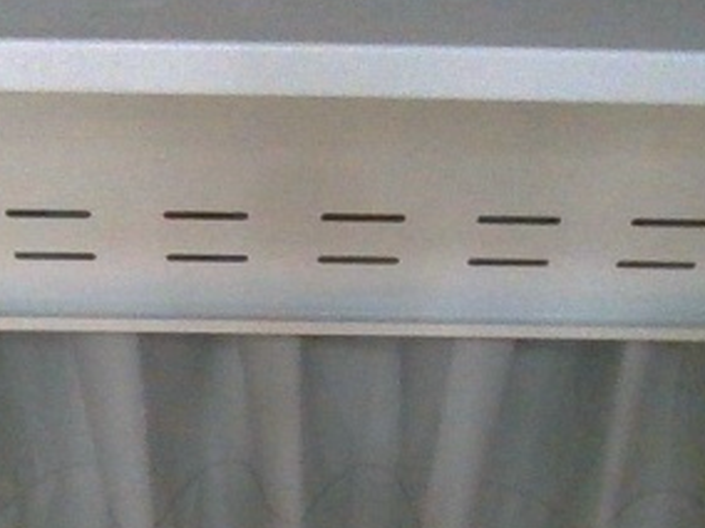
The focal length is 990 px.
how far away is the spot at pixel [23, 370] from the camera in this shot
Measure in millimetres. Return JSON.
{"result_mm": 695}
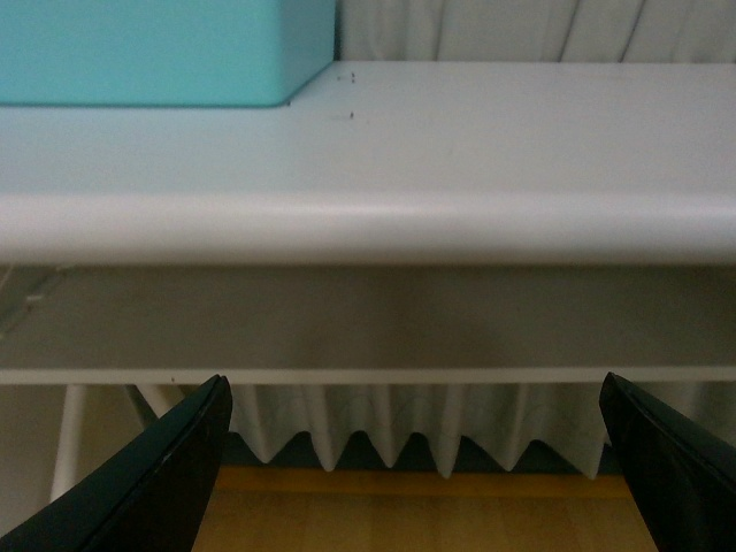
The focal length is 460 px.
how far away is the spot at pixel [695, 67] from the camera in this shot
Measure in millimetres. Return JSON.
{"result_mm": 477}
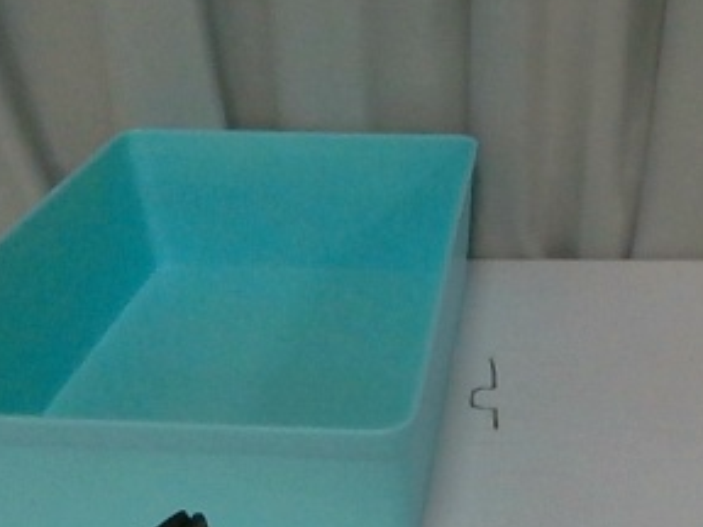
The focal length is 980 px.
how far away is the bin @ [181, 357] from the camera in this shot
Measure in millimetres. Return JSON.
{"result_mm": 596}
